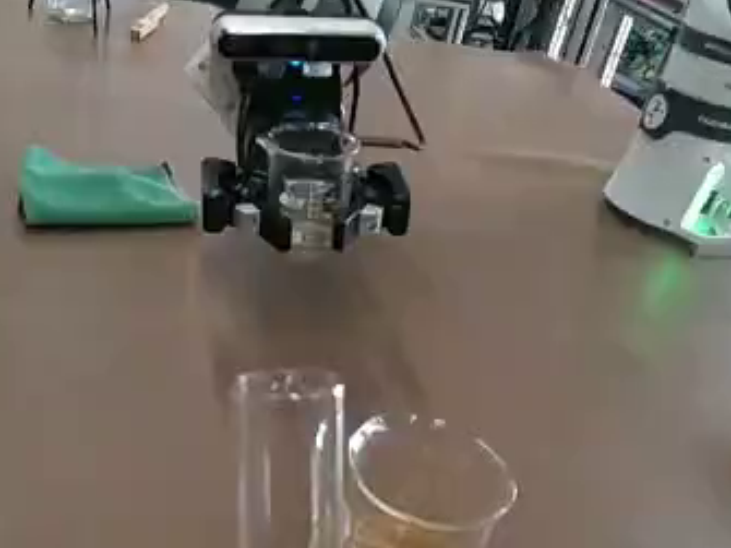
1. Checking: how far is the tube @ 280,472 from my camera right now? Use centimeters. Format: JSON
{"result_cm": 14.1}
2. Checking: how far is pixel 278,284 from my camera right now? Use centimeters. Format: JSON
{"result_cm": 68.6}
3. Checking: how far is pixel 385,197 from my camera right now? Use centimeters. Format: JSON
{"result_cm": 63.2}
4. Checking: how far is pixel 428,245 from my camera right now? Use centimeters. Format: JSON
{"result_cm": 81.0}
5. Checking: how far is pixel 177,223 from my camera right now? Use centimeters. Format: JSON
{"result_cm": 74.2}
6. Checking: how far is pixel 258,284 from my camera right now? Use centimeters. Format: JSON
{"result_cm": 68.1}
